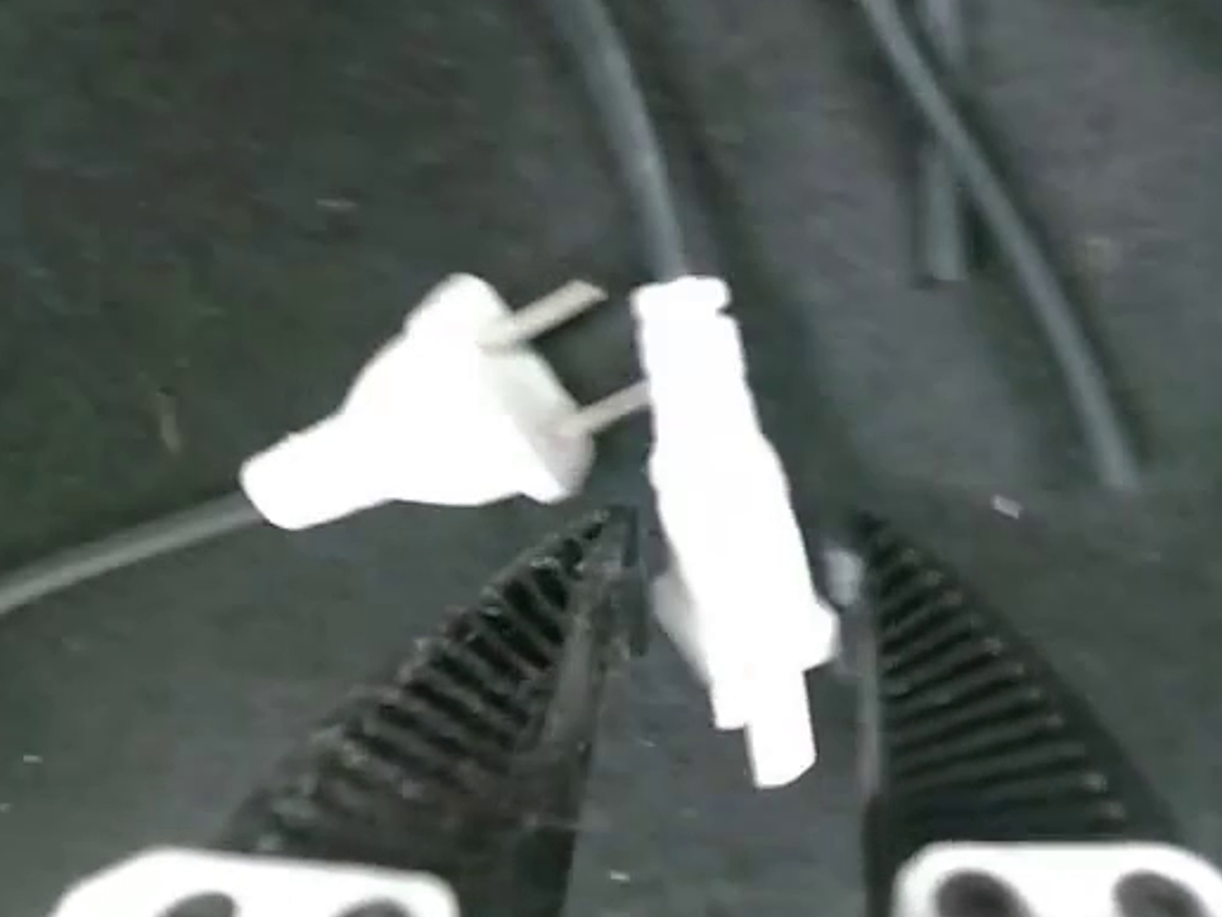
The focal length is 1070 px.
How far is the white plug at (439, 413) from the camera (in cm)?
11.9
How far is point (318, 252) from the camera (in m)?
0.116
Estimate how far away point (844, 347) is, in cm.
12.0
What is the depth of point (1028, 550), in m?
0.132
